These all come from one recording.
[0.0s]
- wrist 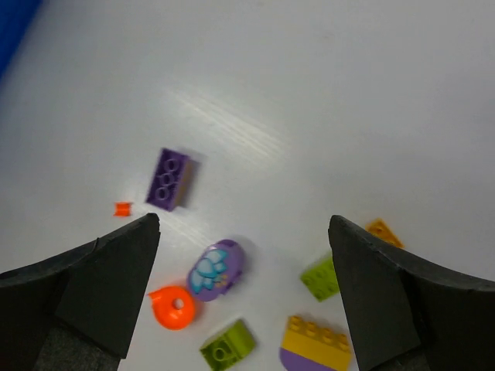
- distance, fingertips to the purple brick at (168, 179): 20.2 centimeters.
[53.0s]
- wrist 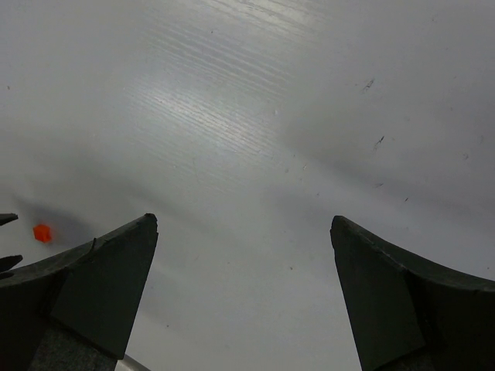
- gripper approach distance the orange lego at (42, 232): 9.7 centimeters.
